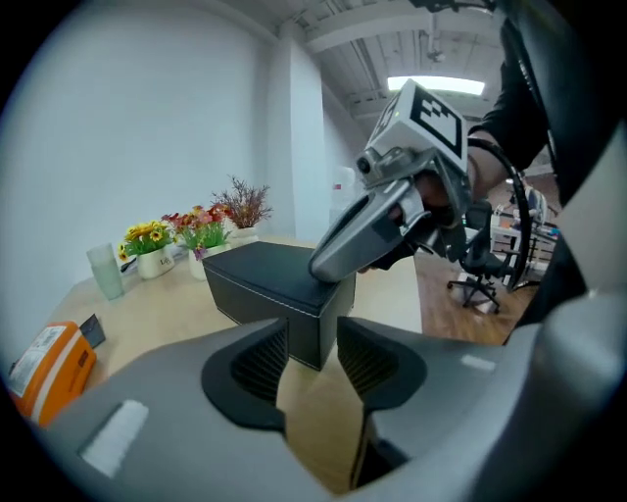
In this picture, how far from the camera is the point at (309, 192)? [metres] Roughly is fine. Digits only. 1.08
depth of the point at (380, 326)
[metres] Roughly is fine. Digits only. 0.08
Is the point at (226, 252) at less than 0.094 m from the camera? nope
